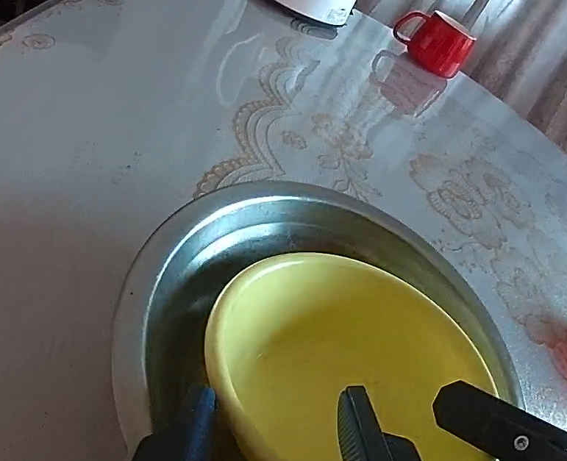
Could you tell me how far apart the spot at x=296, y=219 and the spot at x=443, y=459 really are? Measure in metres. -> approx 0.11 m
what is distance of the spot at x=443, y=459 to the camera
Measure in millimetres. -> Maybe 148 mm.
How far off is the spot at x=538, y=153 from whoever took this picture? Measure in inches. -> About 26 in from the camera.
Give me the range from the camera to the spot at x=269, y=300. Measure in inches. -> Somewhere near 6 in.
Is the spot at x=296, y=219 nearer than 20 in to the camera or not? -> Yes
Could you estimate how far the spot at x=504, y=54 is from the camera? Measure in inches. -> Its depth is about 62 in.
